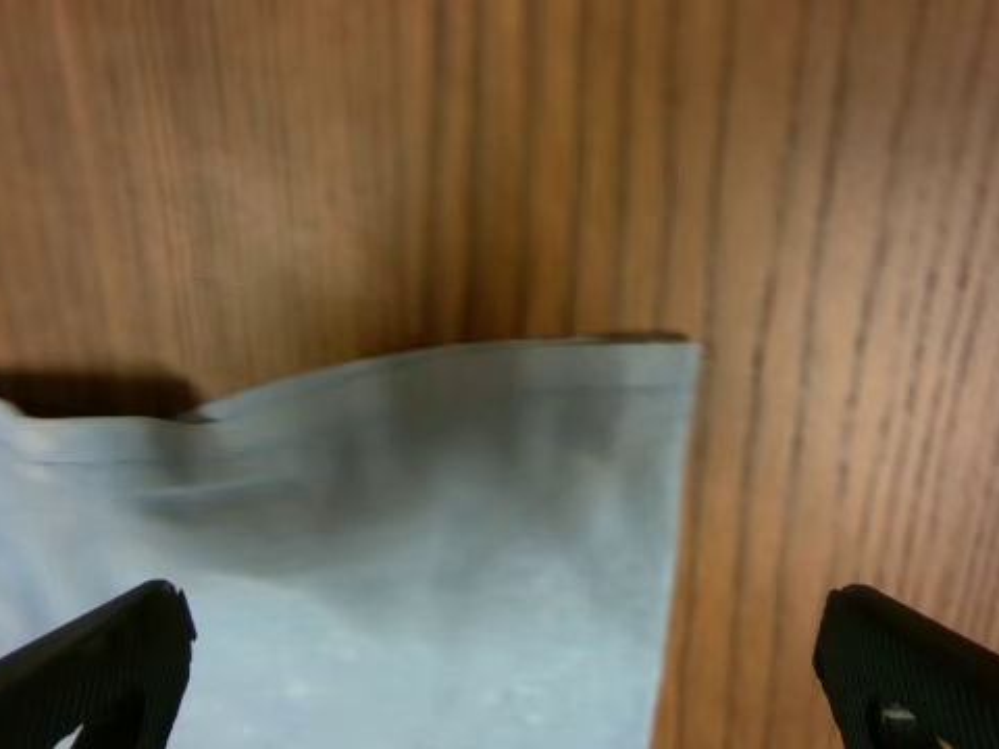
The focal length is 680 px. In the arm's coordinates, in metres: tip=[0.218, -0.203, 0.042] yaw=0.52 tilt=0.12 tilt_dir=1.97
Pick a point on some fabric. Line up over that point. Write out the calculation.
Fabric: pixel (400, 512)
Spot straight below the gripper: (500, 465)
Gap right in the picture ≈ -0.021 m
Gap up in the picture ≈ -0.011 m
Picture right, in the arm's axes = (cos(yaw), sin(yaw)) = (cos(0.52), sin(0.52)) = (0.868, 0.497)
Picture up, in the arm's axes = (-sin(yaw), cos(yaw)) = (-0.497, 0.868)
Move = gap right × picture right + gap up × picture up = -0.021 × (0.868, 0.497) + (-0.011) × (-0.497, 0.868) = (-0.013, -0.020) m
Goal = tip + move = (0.218, -0.203) + (-0.013, -0.020) = (0.205, -0.223) m
Distance to move = √((-0.013)² + (-0.020)²) = 0.024 m
Lined up to begin with (within 0.02 m)? 0.024 ≥ 0.02, so no
